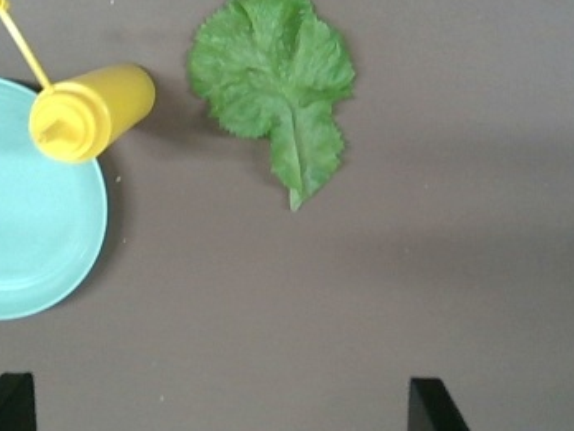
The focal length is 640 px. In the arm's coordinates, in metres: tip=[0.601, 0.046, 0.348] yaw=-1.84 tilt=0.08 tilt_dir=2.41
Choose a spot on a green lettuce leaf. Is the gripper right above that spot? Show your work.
Green lettuce leaf: at (271, 66)
Spot straight below the gripper: (267, 153)
Gap right in the picture ≈ 0.004 m
Gap up in the picture ≈ 0.069 m
Picture right, in the arm's axes = (cos(yaw), sin(yaw)) = (cos(-1.84), sin(-1.84)) = (-0.266, -0.964)
Picture up, in the arm's axes = (-sin(yaw), cos(yaw)) = (0.964, -0.266)
Move = gap right × picture right + gap up × picture up = 0.004 × (-0.266, -0.964) + 0.069 × (0.964, -0.266) = (0.065, -0.022) m
New position = tip + move = (0.601, 0.046) + (0.065, -0.022) = (0.666, 0.024) m
Length of the move = √(0.065² + (-0.022)²) = 0.069 m
Lined up (within 0.02 m)? 0.069 ≥ 0.02, so no
